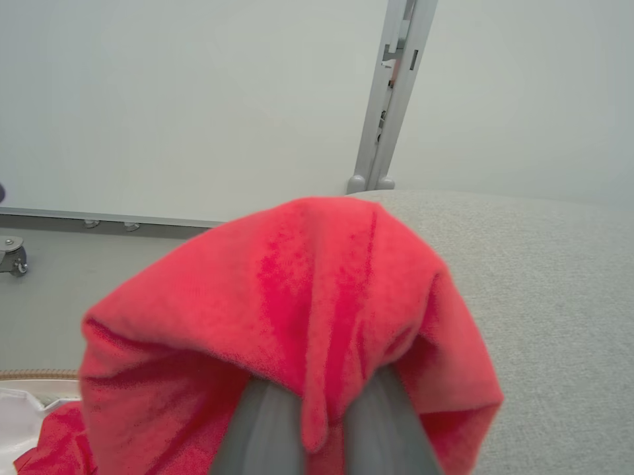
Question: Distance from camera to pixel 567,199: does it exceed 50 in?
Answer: no

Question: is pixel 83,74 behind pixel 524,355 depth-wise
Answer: yes

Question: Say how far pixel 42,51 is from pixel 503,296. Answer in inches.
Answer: 30.5 in

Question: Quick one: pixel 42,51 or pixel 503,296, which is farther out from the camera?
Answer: pixel 42,51

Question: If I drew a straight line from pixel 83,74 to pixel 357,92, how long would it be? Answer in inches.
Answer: 19.5 in

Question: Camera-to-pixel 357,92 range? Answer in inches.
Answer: 24.1 in

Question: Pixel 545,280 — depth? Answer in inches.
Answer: 12.2 in

